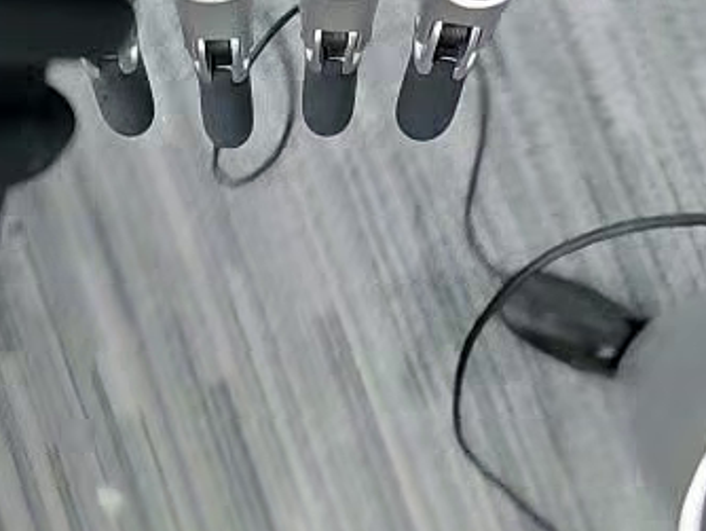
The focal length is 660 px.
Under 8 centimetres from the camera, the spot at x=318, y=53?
no
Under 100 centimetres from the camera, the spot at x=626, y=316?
yes
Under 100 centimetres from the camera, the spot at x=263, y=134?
yes
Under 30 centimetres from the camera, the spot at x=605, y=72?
no
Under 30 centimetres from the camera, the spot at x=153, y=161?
no
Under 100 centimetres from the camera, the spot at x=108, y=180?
yes
